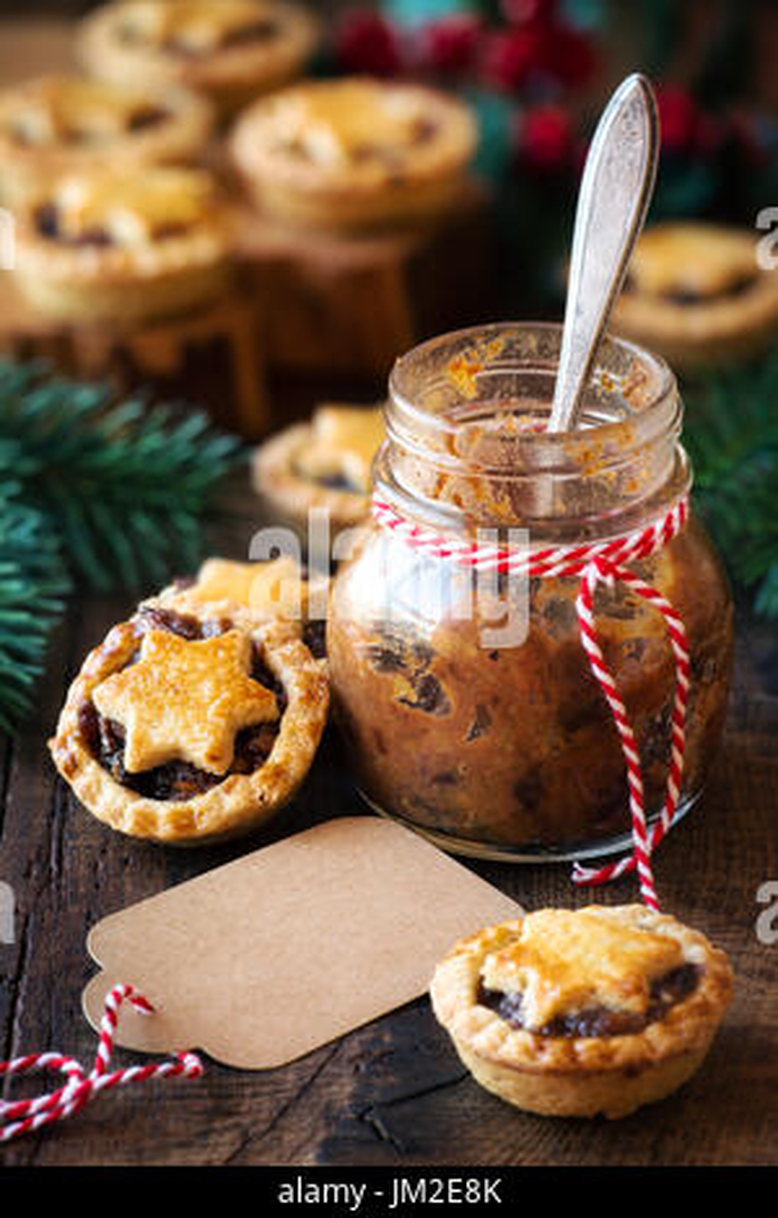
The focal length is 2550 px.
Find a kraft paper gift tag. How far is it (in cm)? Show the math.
Pixel: (291, 942)
Edges: (84, 1004), (488, 884)
Size in the image = √((488 − 84)² + (1004 − 884)²) = 421 px
Real size ≈ 8.3 cm
Distance from the camera = focal length × real size / size in the image = 2550 × 8.3 / 421 = 50.3 cm
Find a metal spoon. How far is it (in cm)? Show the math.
Pixel: (605, 234)
Edges: (561, 428), (641, 76)
Size in the image = √((641 − 561)² + (428 − 76)²) = 361 px
Real size ≈ 7.0 cm
Distance from the camera = focal length × real size / size in the image = 2550 × 7.0 / 361 = 49.4 cm
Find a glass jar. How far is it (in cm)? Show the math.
Pixel: (514, 646)
Edges: (514, 859), (535, 325)
Size in the image = √((535 − 514)² + (859 − 325)²) = 534 px
Real size ≈ 10.5 cm
Distance from the camera = focal length × real size / size in the image = 2550 × 10.5 / 534 = 50.1 cm
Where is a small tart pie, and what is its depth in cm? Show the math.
Pixel: (584, 1006)
Edges: (436, 1014), (727, 1001)
Size in the image = √((727 − 436)² + (1014 − 1001)²) = 291 px
Real size ≈ 5.2 cm
Distance from the camera = focal length × real size / size in the image = 2550 × 5.2 / 291 = 45.6 cm
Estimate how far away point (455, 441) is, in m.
0.492
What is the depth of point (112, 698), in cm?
52.3
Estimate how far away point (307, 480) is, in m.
0.665
